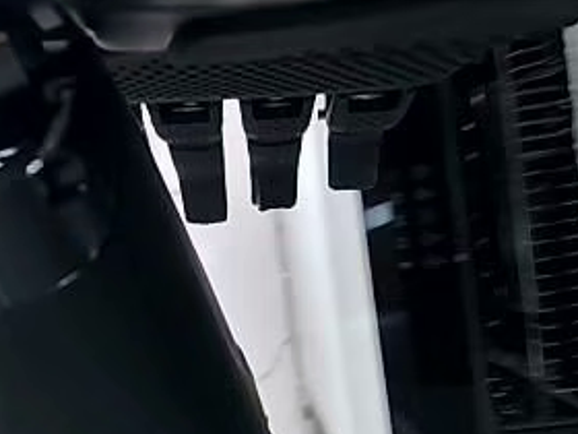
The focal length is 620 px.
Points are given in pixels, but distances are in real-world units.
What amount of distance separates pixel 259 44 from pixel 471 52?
0.02 metres

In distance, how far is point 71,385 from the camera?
60 millimetres

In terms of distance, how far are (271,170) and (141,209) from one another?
9.8 cm

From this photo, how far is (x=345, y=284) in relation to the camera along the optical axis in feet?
2.10

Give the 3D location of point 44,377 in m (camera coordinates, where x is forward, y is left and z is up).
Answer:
(0.059, 0.025, -0.016)

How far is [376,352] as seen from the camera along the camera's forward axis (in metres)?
0.66

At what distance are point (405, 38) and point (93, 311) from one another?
40 mm

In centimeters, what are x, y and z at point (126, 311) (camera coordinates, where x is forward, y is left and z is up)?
(6.1, 1.6, -1.0)

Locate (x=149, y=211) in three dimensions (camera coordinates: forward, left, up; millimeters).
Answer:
(64, 15, 0)

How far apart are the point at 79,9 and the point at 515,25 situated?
39 millimetres

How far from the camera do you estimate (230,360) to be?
0.242ft

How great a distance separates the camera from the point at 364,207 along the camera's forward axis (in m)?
0.66

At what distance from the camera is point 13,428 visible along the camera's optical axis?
62mm

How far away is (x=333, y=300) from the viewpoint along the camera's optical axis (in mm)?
642

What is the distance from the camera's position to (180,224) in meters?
0.07

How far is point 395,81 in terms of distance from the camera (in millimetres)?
83
